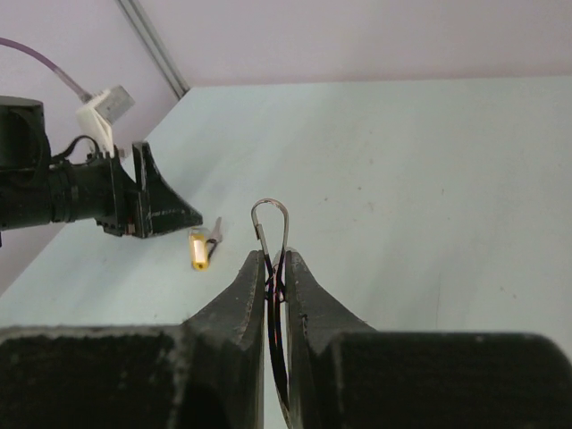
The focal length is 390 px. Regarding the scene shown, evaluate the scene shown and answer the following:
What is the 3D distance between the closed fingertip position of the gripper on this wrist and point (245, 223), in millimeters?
405

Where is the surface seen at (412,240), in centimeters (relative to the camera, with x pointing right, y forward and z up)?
(14.4, 44.0, -3.0)

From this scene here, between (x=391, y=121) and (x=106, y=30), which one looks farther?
(x=106, y=30)

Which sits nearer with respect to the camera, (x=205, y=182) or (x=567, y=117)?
(x=567, y=117)

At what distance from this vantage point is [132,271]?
1.860ft

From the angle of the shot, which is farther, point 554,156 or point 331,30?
point 331,30

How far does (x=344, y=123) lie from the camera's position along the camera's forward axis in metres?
0.624

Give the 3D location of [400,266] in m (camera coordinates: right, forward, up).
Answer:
(0.126, 0.425, -0.057)

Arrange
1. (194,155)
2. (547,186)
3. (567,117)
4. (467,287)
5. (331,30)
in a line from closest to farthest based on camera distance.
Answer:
(467,287) → (547,186) → (567,117) → (331,30) → (194,155)

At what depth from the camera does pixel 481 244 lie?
410mm

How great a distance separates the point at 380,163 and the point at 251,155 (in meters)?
0.223

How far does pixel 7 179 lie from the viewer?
327mm

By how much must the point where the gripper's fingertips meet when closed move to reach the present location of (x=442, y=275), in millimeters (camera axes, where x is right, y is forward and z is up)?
(166, 252, -46)

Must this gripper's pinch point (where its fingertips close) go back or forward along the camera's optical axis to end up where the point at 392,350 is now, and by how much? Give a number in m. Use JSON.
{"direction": "back", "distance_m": 0.116}

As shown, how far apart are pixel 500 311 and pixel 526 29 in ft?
1.282

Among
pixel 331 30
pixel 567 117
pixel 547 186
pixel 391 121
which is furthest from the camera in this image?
pixel 331 30

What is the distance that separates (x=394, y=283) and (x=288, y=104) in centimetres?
43.0

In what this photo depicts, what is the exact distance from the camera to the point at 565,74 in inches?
20.95

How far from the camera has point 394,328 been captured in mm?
383

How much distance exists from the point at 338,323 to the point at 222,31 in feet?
2.593

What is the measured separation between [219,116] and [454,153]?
0.464m

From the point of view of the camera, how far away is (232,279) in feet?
1.620

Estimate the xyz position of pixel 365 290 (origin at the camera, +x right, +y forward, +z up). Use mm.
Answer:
(87, 420, -83)

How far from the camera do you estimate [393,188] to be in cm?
50.2

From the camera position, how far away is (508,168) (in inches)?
18.09

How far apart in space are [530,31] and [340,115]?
0.917 ft

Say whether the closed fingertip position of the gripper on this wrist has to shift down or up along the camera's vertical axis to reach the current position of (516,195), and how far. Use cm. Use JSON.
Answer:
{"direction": "up", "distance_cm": 3.9}
